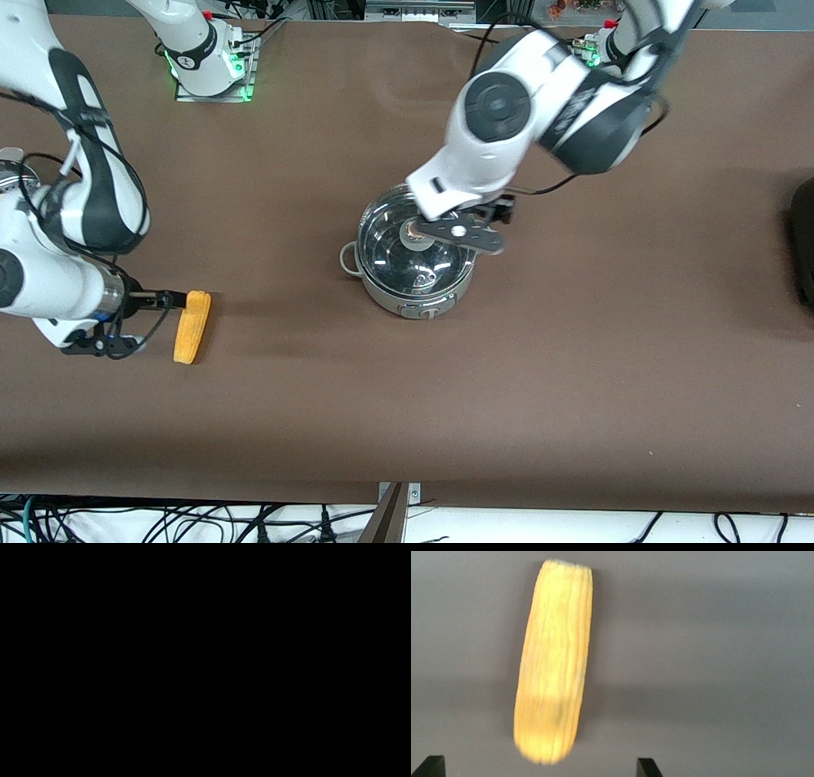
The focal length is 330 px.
<question>What's the left-right separation from the fingertips to the corn near (x=555, y=671)?</question>
<answer>Probably 0.4 cm to the right.</answer>
<question>Camera distance of the corn near (x=555, y=671)?</question>
<answer>About 22.9 cm.</answer>
